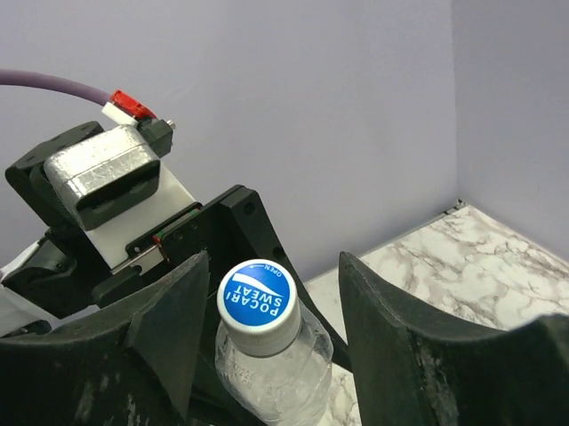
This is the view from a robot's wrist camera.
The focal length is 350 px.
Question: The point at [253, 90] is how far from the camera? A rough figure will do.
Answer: Approx. 0.61 meters

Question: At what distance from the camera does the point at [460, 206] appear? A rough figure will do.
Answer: Approx. 0.90 meters

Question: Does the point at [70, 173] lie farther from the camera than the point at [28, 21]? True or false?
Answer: False

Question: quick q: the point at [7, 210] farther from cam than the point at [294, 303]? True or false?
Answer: True

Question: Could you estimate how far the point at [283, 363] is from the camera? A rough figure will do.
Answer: Approx. 0.14 meters

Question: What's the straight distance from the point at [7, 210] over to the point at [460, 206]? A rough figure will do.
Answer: Approx. 0.97 meters

